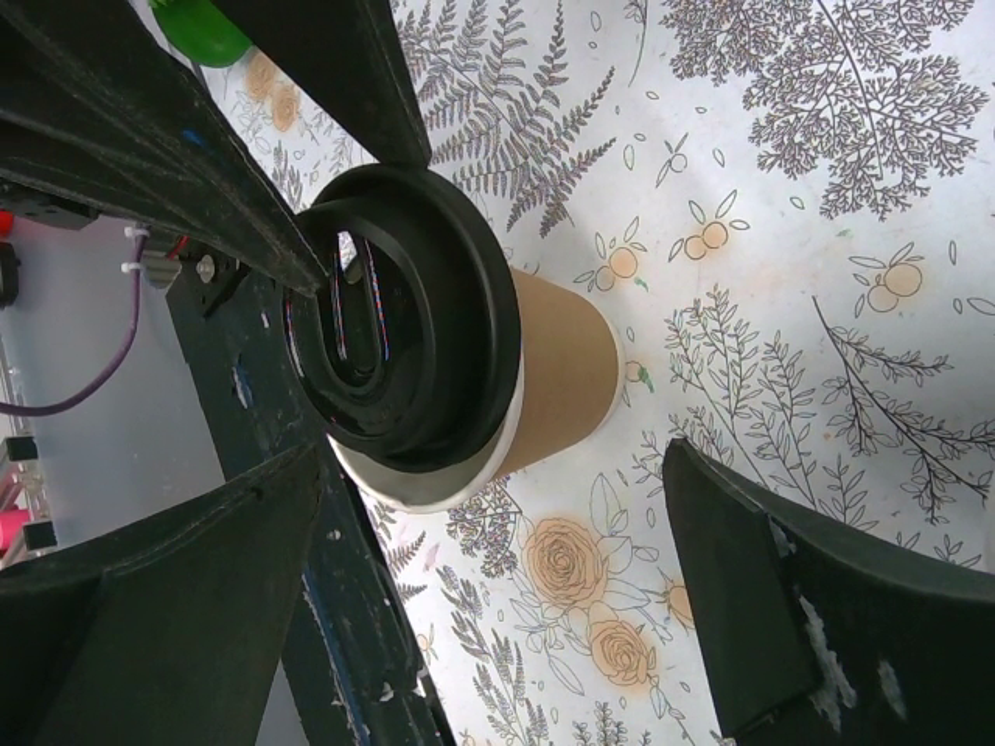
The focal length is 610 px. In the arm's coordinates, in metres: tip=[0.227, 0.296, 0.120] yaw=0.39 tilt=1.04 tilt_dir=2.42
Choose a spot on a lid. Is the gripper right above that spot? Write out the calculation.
Lid: pixel (406, 348)
Spot straight below the gripper: (664, 432)
Gap right in the image ≈ -0.021 m
Gap up in the image ≈ 0.027 m
Image right, in the arm's axes = (cos(yaw), sin(yaw)) = (cos(0.39), sin(0.39)) = (0.925, 0.380)
Image up, in the arm's axes = (-sin(yaw), cos(yaw)) = (-0.380, 0.925)
Move = gap right * image right + gap up * image up = -0.021 * (0.925, 0.380) + 0.027 * (-0.380, 0.925) = (-0.030, 0.017) m
New position = tip + move = (0.227, 0.296) + (-0.030, 0.017) = (0.197, 0.313) m
Length of the move = sqrt((-0.030)^2 + 0.017^2) = 0.034 m
Lined up (within 0.02 m)? 0.034 >= 0.02, so no
